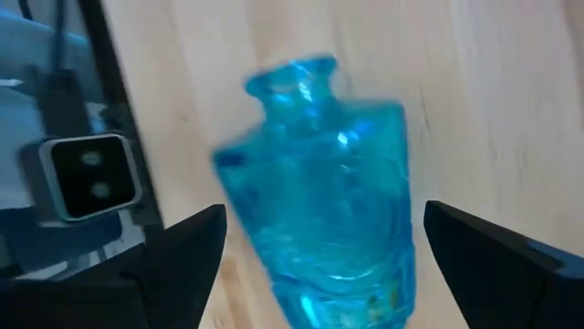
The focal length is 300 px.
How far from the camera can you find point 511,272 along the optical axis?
0.07 meters

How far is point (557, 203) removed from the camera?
11.5cm

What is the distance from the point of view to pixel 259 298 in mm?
181

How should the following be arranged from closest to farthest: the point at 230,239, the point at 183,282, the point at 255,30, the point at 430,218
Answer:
the point at 183,282 → the point at 430,218 → the point at 255,30 → the point at 230,239

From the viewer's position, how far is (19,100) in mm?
154

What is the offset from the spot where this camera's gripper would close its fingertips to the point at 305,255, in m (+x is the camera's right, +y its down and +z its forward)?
(-0.007, 0.017, 0.009)

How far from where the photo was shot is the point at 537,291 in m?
0.06

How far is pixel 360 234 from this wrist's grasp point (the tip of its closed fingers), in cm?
1.7

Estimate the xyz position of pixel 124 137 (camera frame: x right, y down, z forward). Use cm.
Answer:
(-10.7, -1.7, 18.3)

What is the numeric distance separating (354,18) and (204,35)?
8.1cm

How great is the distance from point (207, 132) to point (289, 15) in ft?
0.25

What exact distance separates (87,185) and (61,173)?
0.01 meters

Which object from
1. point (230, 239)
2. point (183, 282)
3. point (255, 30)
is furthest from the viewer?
point (230, 239)

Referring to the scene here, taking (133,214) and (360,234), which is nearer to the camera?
(360,234)

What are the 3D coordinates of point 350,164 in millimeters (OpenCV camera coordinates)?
(20, 0, 109)

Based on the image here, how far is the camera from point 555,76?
10.8 cm

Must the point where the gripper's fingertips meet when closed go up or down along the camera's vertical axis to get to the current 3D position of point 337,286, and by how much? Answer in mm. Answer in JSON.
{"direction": "down", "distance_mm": 30}

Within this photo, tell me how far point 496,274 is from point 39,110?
0.22 meters

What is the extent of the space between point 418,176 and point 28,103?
203 millimetres

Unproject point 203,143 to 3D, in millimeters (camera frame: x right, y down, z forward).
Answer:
(-55, -12, 174)

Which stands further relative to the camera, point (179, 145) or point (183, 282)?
point (179, 145)

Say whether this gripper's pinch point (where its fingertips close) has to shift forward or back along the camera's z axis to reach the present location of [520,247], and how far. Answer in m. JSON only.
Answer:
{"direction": "back", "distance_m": 0.039}

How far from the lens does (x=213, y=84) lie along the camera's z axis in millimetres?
164

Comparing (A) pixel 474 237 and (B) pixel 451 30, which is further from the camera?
(B) pixel 451 30

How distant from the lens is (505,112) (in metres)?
0.12

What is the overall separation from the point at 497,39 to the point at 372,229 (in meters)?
0.09

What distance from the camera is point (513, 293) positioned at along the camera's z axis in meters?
0.07
